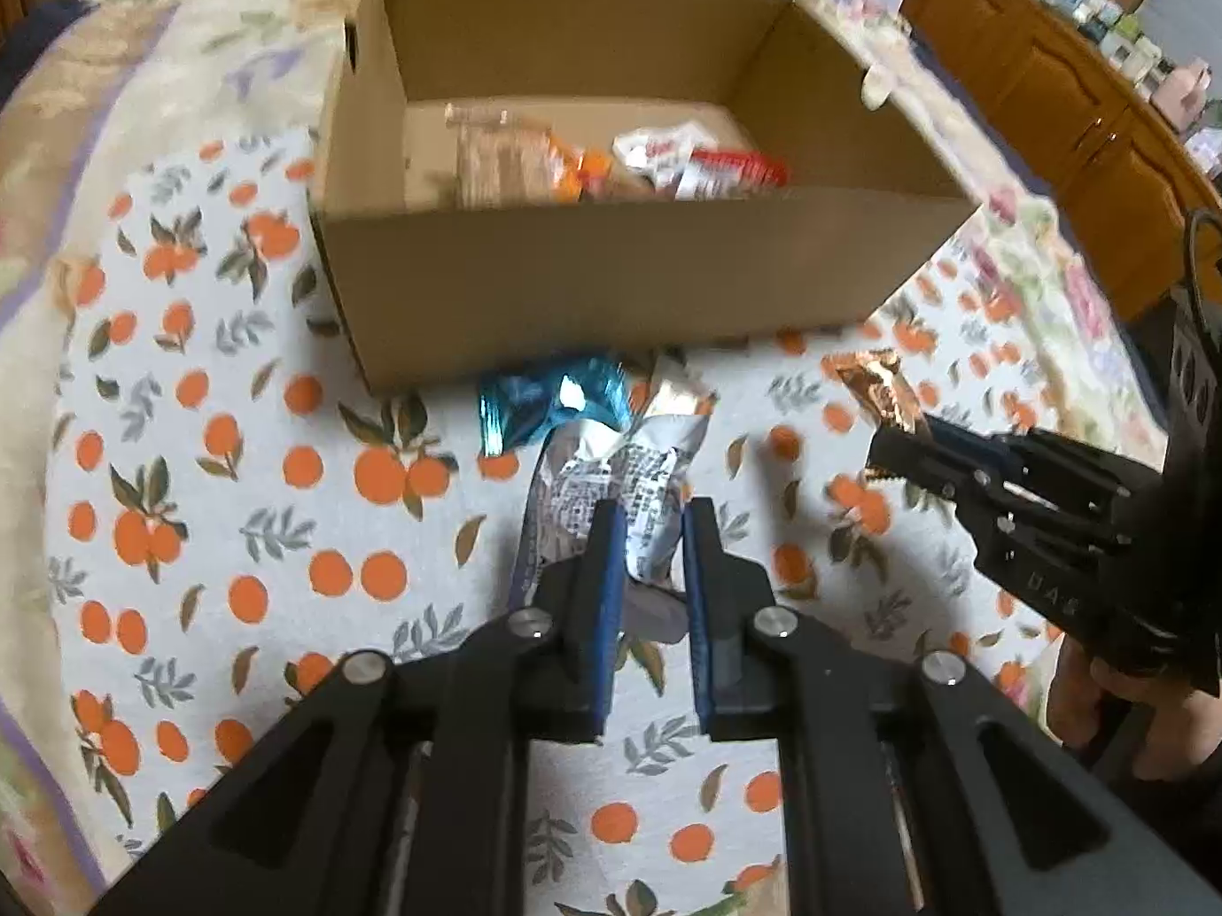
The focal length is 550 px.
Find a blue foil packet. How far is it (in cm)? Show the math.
Pixel: (529, 400)
Endpoints: (479, 415), (627, 387)
Span in pixels = sqrt((627 - 479)^2 + (415 - 387)^2) = 151 px
True span ≈ 7.2 cm
Depth = focal length * true span / span in pixels = 550 * 7.2 / 151 = 26.2 cm
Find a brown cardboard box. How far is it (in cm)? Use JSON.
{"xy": [603, 49], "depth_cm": 34.3}
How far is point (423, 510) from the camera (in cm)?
21.7
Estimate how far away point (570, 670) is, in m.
0.073
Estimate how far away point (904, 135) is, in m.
0.286
